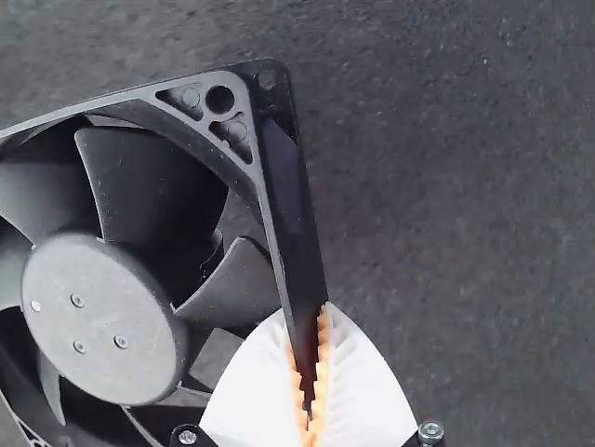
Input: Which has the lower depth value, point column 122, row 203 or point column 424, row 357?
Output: Point column 122, row 203
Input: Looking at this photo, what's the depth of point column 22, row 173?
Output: 125 millimeters
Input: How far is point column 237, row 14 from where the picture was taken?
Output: 162 millimeters
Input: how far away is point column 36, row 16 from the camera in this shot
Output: 171 millimeters
